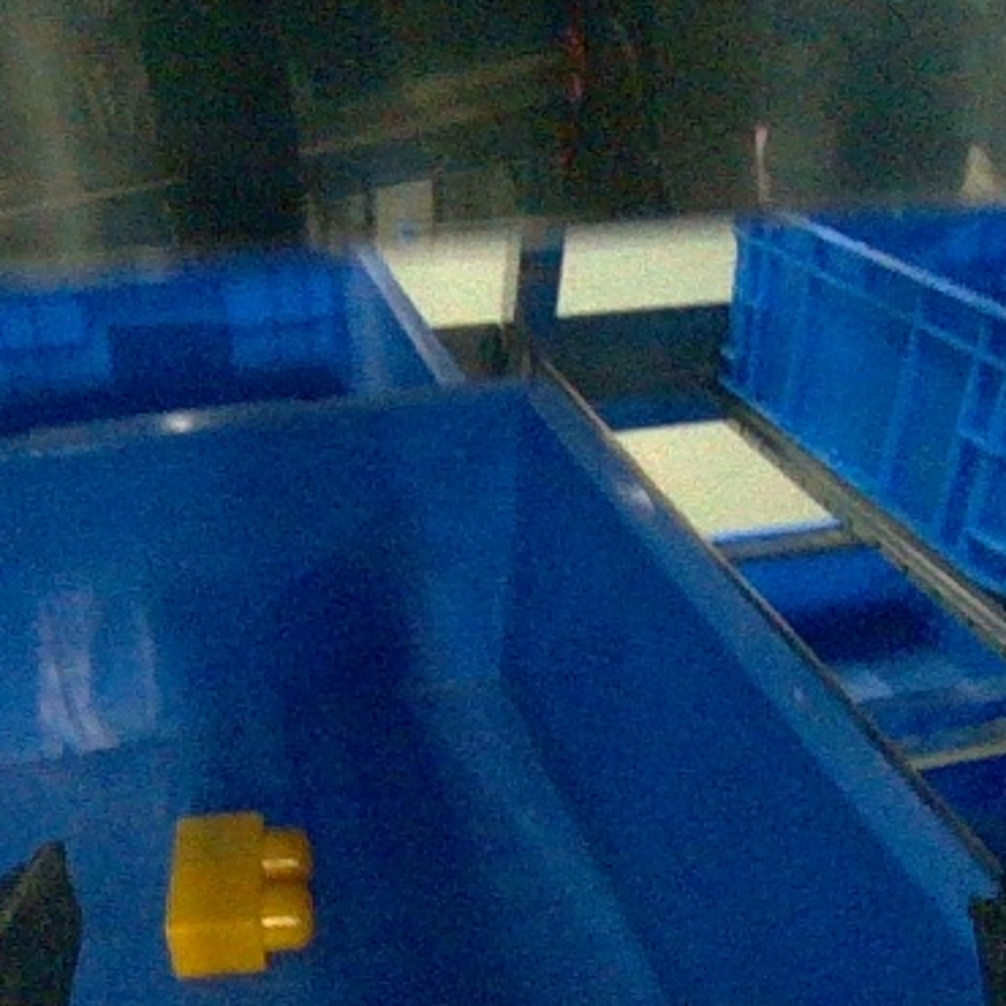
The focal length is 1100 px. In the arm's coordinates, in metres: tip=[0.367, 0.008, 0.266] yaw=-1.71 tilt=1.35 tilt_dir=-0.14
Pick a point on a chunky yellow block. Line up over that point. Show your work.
Chunky yellow block: pixel (237, 893)
Where the gripper would land: below the picture
Gap right in the picture ≈ -0.088 m
Gap up in the picture ≈ 0.214 m
Picture right, in the arm's axes = (cos(yaw), sin(yaw)) = (cos(-1.71), sin(-1.71)) = (-0.139, -0.990)
Picture up, in the arm's axes = (-sin(yaw), cos(yaw)) = (0.990, -0.139)
Move = gap right × picture right + gap up × picture up = -0.088 × (-0.139, -0.990) + 0.214 × (0.990, -0.139) = (0.224, 0.057) m
Goal = tip + move = (0.367, 0.008) + (0.224, 0.057) = (0.591, 0.065) m
Distance to move = √(0.224² + 0.057²) = 0.231 m
Lined up to begin with (within 0.02 m)? 0.231 ≥ 0.02, so no
